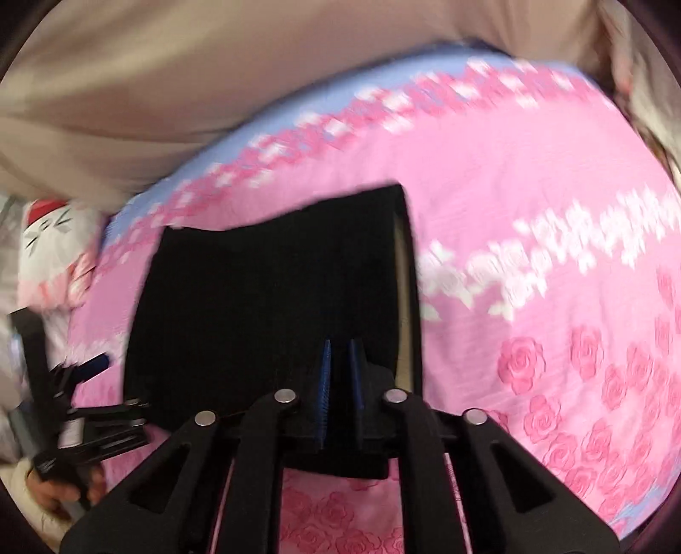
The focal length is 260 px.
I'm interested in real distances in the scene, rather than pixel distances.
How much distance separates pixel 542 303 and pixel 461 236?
0.083 metres

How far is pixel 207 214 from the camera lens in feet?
1.174

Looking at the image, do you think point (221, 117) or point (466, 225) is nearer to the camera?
point (466, 225)

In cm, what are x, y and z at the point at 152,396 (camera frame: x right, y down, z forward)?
(-17.9, 11.1, 18.6)

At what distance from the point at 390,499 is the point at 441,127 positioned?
35.7 centimetres

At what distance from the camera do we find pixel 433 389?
15.4 cm

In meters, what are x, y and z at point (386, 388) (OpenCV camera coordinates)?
(0.016, 0.036, 0.082)

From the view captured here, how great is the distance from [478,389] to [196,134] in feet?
1.782

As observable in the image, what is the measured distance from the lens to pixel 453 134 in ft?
0.780

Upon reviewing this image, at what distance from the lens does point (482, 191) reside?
0.198m

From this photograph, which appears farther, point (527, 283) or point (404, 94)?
point (404, 94)

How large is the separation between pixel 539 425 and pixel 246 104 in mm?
532

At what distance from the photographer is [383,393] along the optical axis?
0.079 metres

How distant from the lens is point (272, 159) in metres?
0.344

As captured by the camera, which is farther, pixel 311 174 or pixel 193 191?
pixel 193 191

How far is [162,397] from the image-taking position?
0.182m

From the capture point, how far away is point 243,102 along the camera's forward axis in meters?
0.339

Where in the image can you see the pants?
(272,307)
